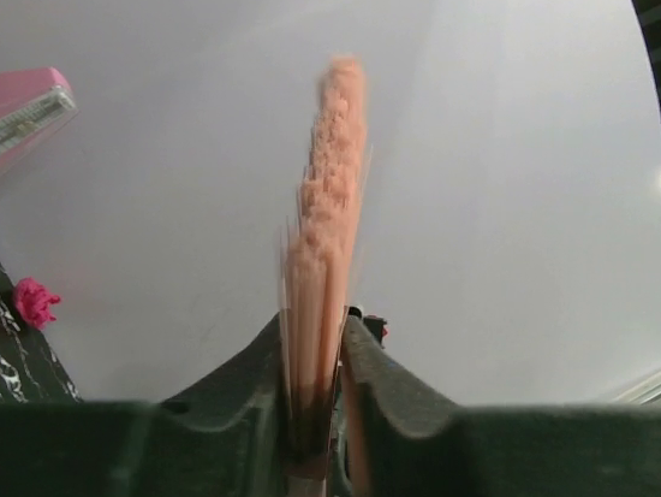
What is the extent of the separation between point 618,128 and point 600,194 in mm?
107

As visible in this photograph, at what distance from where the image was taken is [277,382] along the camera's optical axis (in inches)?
3.65

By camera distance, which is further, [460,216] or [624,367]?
[624,367]

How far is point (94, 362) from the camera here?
2.108ft

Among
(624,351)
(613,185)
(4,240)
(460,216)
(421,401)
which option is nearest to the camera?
(421,401)

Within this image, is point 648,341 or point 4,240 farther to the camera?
point 648,341

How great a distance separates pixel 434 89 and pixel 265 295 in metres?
0.388

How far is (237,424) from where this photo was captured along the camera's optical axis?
6.0 cm

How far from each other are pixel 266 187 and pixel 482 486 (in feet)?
2.193

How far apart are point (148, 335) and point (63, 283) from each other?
0.133 m

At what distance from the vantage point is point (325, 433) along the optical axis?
0.112 metres

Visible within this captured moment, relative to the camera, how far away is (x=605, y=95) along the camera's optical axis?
2.439 ft

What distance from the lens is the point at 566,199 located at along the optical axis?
29.58 inches

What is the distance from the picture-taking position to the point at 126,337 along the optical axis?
2.137 feet

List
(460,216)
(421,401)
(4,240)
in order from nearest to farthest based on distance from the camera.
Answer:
(421,401) → (4,240) → (460,216)

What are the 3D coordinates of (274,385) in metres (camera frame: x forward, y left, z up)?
(0.090, 0.011, -0.027)

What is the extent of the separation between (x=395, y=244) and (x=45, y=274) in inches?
19.29

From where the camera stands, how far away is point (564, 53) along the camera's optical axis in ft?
2.372

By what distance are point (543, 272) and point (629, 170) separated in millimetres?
218

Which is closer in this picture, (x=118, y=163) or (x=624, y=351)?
(x=118, y=163)

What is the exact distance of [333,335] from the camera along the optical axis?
11.0 cm

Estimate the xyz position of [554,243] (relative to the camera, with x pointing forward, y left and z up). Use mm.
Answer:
(760, -361, 7)

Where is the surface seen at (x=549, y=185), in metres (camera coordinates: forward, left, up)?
(0.742, -0.343, 0.097)
